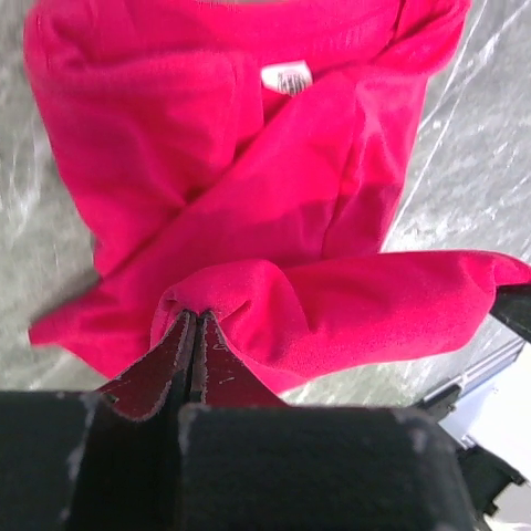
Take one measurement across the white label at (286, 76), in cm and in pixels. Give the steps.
True size ≈ 1.4 cm
Endpoints: (285, 64), (288, 94)
Size in pixels = √((288 - 285)² + (94 - 64)²) = 30 px
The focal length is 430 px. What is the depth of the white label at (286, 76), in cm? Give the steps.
Depth = focal length · true size / size in pixels = 430 · 1.4 / 30 = 20.1 cm
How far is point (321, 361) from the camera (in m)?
0.17
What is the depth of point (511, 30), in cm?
28.2
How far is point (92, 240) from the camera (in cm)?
20.0
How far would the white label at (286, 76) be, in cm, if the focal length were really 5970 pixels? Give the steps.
Depth = focal length · true size / size in pixels = 5970 · 1.4 / 30 = 278.6 cm
